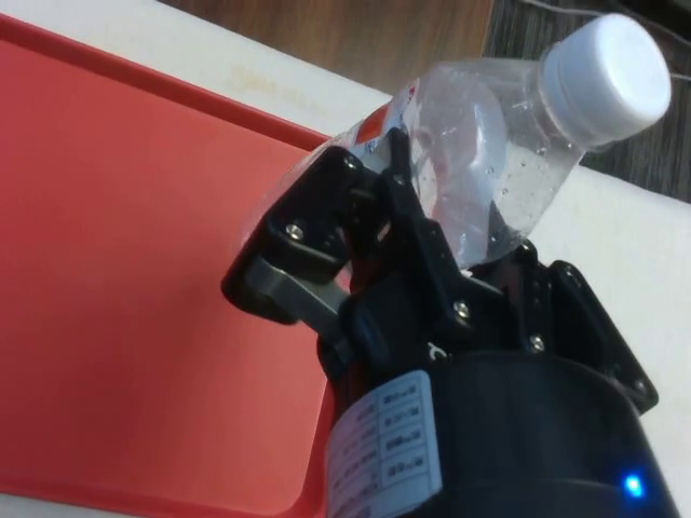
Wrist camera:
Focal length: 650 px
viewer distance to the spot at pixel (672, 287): 22in
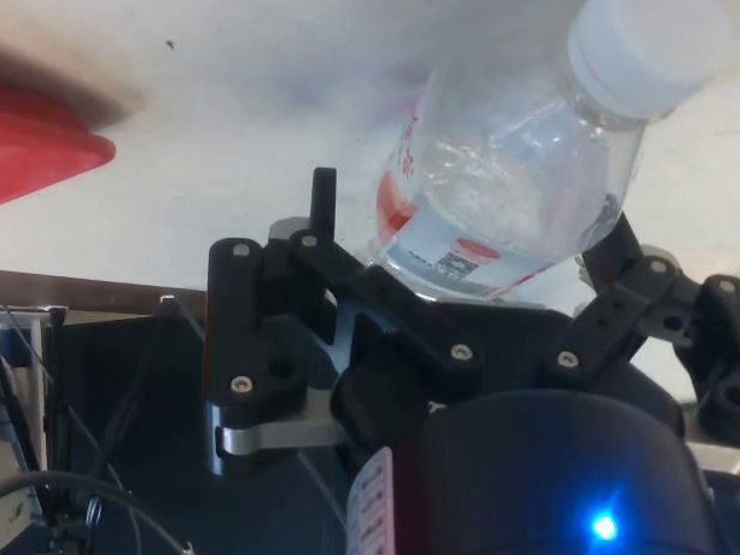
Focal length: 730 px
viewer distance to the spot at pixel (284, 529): 58in
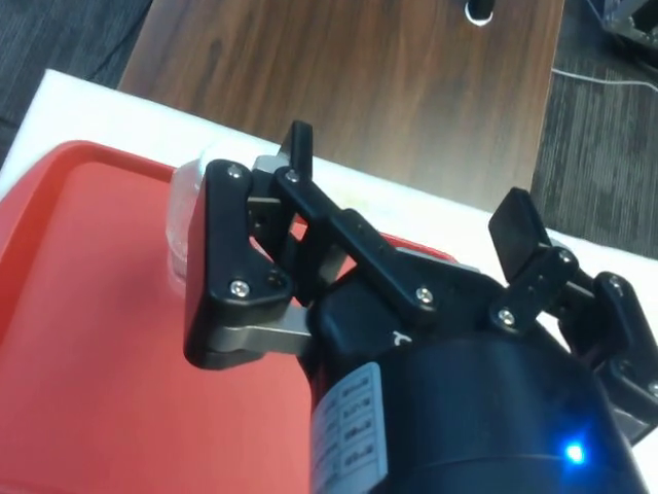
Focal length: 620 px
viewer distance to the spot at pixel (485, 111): 25in
